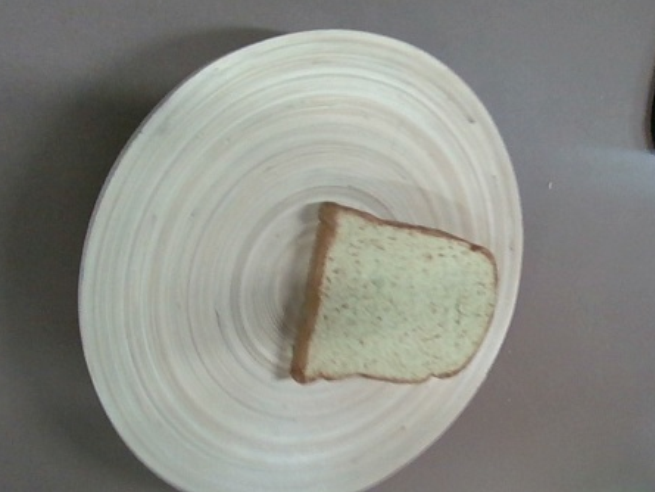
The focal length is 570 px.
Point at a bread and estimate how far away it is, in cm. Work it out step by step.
Position in the image: (401, 296)
Edges: (384, 380), (413, 226)
Size in pixels = √((413 - 384)² + (380 - 226)²) = 157 px
Actual size ≈ 11.2 cm
Distance = focal length × actual size / size in pixels = 570 × 11.2 / 157 = 40.7 cm
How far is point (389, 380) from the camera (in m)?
0.419
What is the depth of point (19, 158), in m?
0.277
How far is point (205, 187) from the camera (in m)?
0.310
